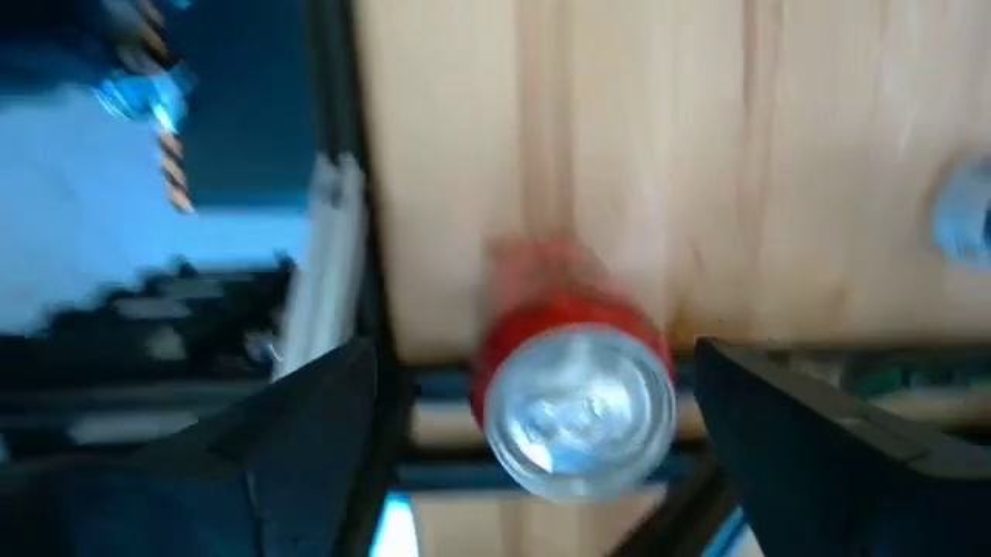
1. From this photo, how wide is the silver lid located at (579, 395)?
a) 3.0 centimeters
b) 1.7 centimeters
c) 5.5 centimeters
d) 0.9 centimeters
c) 5.5 centimeters
